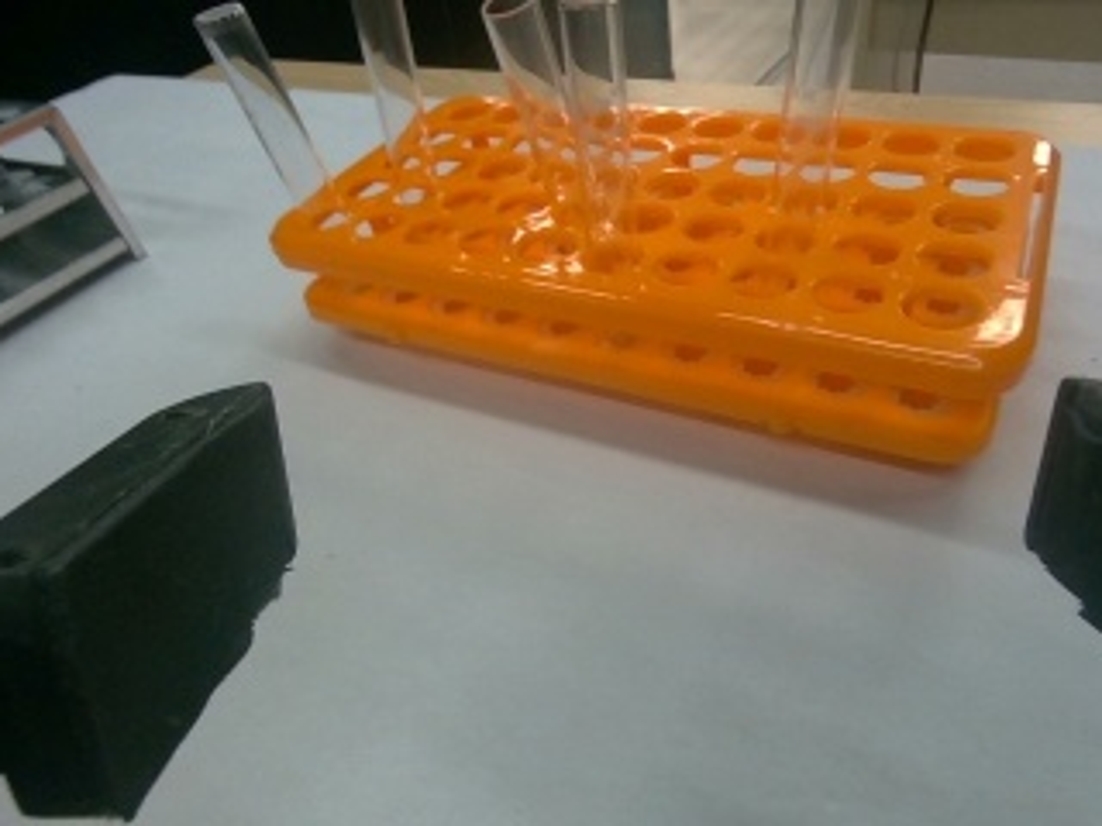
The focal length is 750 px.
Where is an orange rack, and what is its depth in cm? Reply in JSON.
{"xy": [831, 328], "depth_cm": 18.7}
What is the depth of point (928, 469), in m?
0.208
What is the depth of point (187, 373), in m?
0.288
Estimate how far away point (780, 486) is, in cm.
21.0
